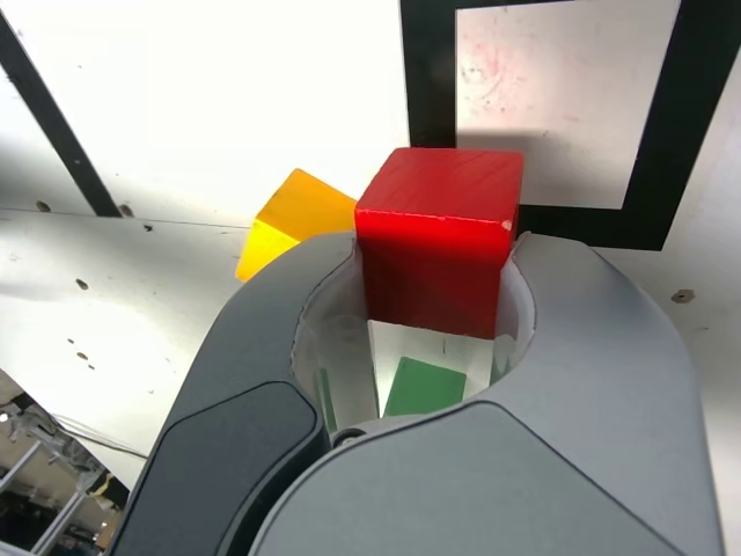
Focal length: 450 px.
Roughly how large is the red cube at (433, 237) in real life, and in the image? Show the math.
True span ≈ 5.0 cm
Edge pixels: (424, 327), (443, 149)
Span in the image = √((443 − 424)² + (327 − 149)²) = 179 px
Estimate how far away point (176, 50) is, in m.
0.177
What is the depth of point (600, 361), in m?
0.068
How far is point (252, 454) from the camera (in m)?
0.065
